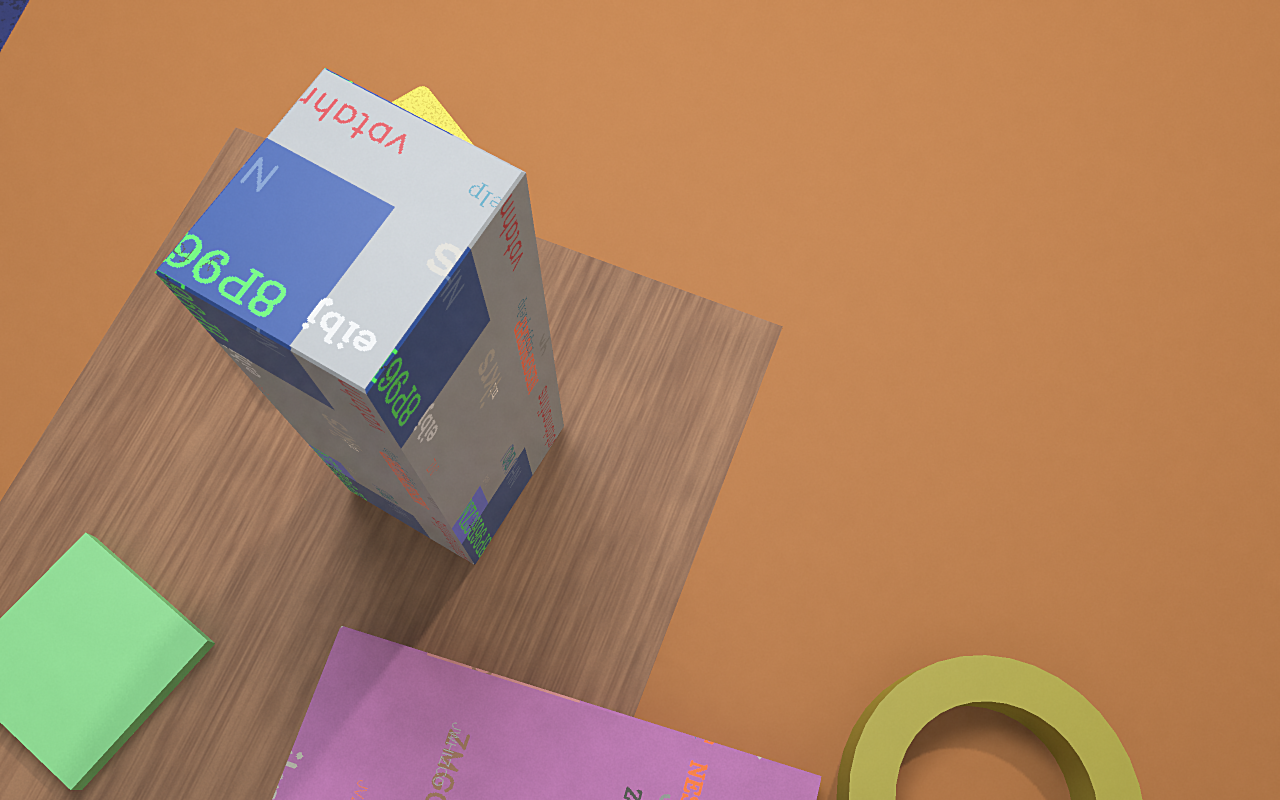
<question>From the viewpoint of this shot, is the tile at 89,660 under 810 millimetres away? Yes or no?</question>
<answer>yes</answer>
<question>Does the camera see point 281,107 from a shorter distance than the box at 385,307? Yes or no?</question>
<answer>no</answer>
<question>Kindly provide the distance between the tile at 89,660 and the box at 385,307. Measure in millimetres.</question>
<answer>258</answer>
<question>Guess how far point 350,484 is from the lens. Measure in millimetres.</question>
<answer>435</answer>
<question>Which has the lower depth value, point 524,65 or point 382,400?</question>
<answer>point 382,400</answer>
<question>What's the z-distance of point 484,743 from the camera? Measure in millimetres.</question>
<answer>407</answer>
<question>What distance is there between point 1014,662 and point 524,65? Measure in millimetres.</question>
<answer>362</answer>
<question>How long would a straight line from point 350,484 to point 281,107 be? Measure in millimetres.</question>
<answer>209</answer>
